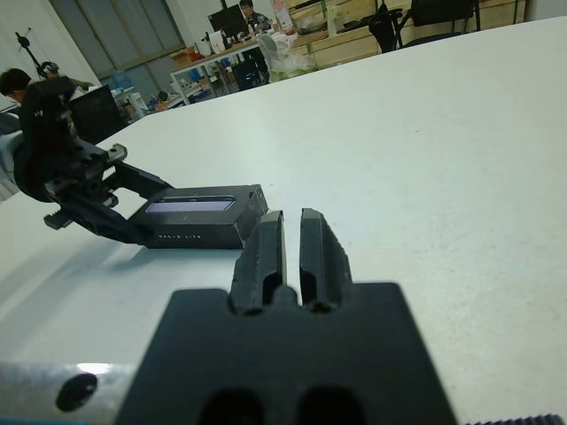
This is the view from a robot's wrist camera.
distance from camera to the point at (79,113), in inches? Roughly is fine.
Roughly 66 inches
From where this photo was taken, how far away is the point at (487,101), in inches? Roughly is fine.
Roughly 10 inches
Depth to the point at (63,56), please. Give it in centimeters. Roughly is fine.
Roughly 298 centimeters
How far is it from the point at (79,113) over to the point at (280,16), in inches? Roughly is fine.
Roughly 76 inches
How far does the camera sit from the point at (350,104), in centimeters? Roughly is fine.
Roughly 38 centimeters
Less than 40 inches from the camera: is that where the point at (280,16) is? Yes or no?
No
